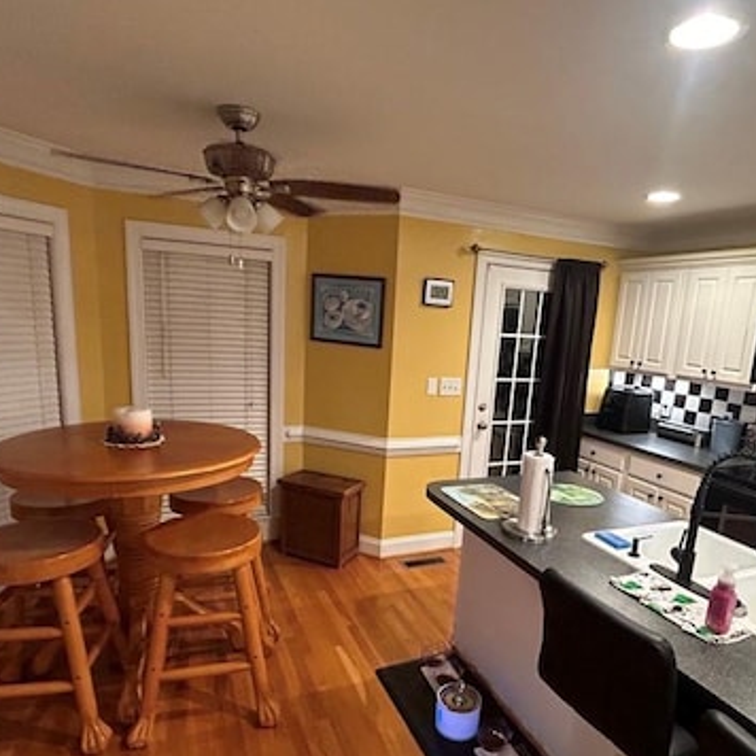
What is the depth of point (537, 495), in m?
1.774
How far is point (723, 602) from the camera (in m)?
1.260
